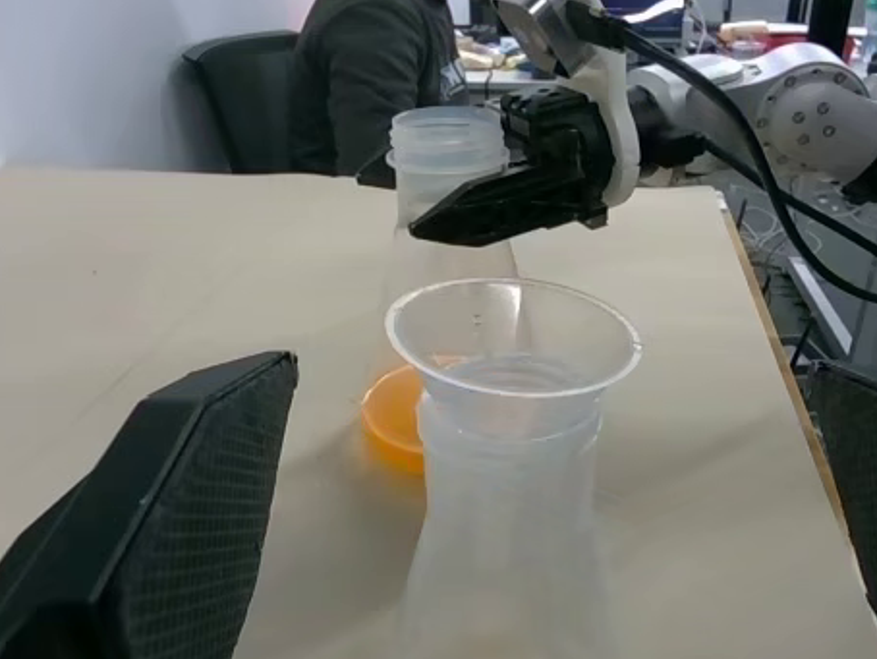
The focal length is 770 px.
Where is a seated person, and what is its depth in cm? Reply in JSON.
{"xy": [396, 22], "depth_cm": 88.3}
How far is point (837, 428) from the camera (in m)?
0.094
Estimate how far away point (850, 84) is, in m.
0.338
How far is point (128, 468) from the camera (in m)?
0.066
